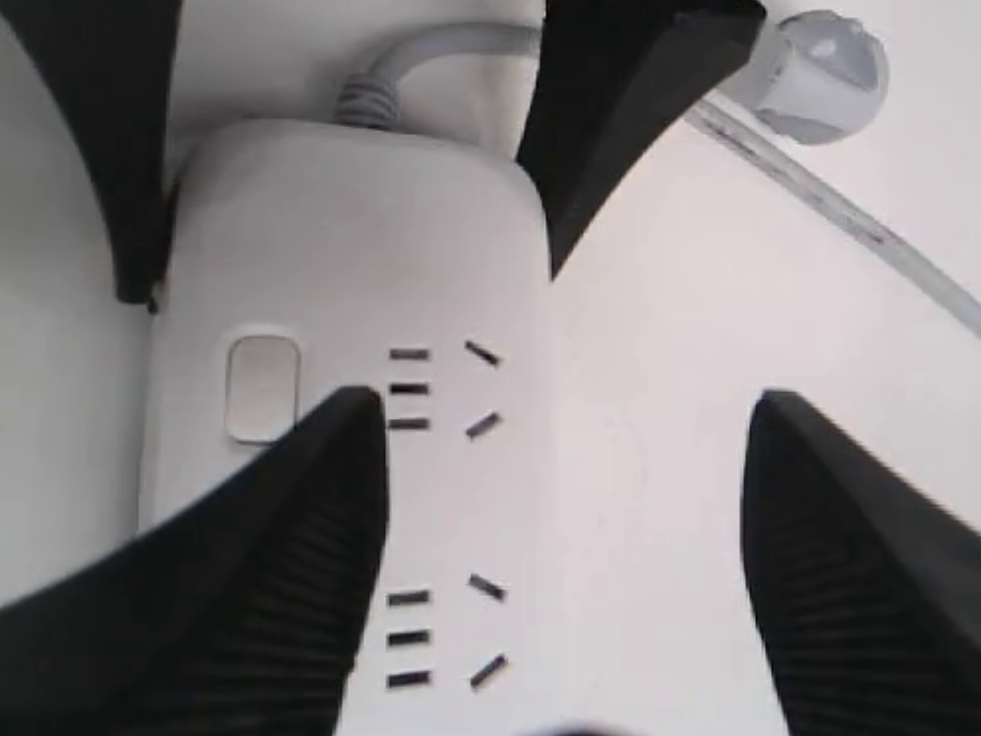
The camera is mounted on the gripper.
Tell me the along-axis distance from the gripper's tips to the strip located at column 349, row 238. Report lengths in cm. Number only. 6.8
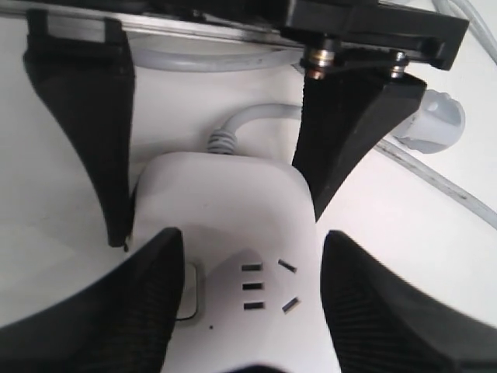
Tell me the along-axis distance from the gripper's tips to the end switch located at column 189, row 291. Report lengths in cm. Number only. 0.6
